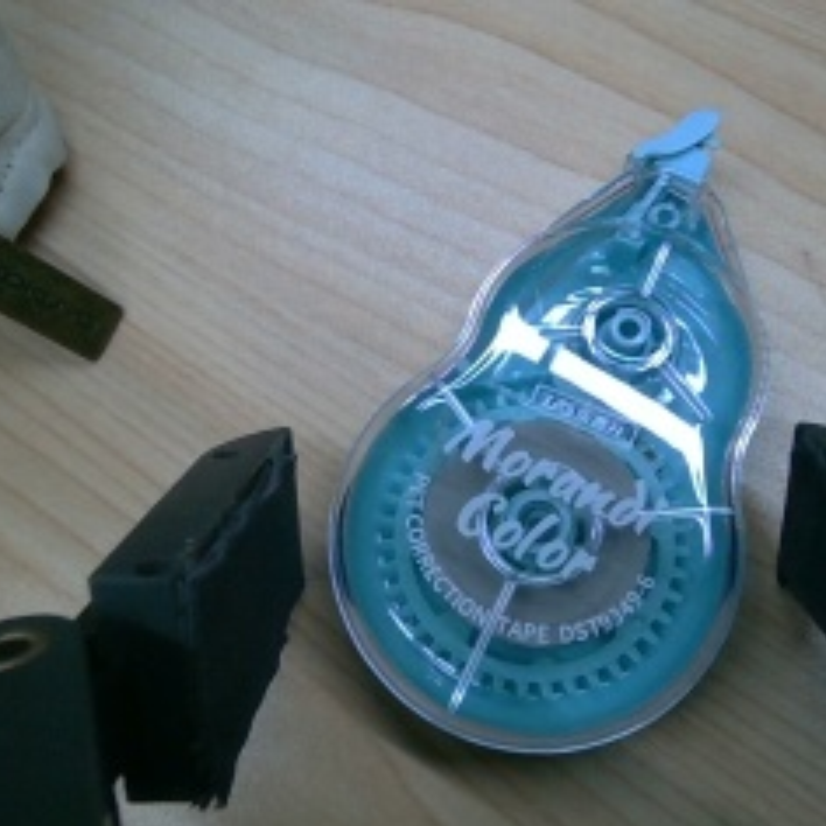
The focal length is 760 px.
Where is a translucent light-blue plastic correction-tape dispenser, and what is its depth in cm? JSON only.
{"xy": [540, 551], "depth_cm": 9.0}
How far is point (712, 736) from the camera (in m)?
0.098
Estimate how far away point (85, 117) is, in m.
0.129
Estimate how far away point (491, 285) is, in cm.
10.6
